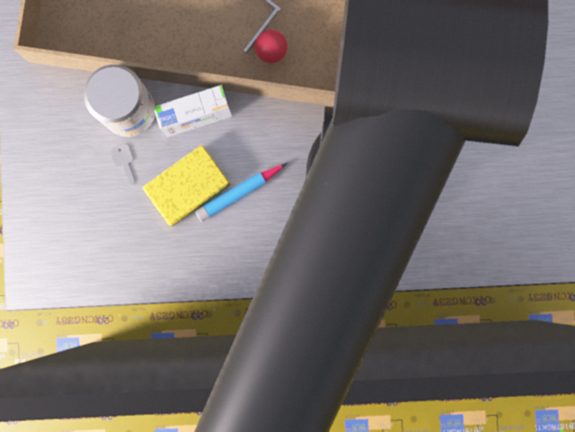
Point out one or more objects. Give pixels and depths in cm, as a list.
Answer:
- ball [270, 46]: 130.1 cm
- can [119, 100]: 121.7 cm

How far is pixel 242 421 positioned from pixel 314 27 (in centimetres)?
73.4

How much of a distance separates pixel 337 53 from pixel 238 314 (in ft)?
2.394

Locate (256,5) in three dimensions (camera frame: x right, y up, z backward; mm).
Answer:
(-38, 258, -1344)

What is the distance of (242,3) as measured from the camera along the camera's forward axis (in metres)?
1.344

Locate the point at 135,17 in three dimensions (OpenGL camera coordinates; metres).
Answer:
(-0.187, 0.243, -1.343)

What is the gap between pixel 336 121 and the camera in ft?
2.237

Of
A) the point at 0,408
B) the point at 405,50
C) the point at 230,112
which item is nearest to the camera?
the point at 405,50

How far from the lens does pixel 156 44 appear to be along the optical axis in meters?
1.341

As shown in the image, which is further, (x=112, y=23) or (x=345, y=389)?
(x=112, y=23)

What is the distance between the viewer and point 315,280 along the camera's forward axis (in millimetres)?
684

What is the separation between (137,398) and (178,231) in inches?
16.64

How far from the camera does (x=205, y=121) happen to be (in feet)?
4.315

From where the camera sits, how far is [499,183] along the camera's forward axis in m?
1.332

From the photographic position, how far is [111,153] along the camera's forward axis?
133.2 centimetres

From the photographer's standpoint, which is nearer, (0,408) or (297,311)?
(297,311)

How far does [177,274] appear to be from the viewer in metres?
1.326

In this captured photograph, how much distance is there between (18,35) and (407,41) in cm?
74.5
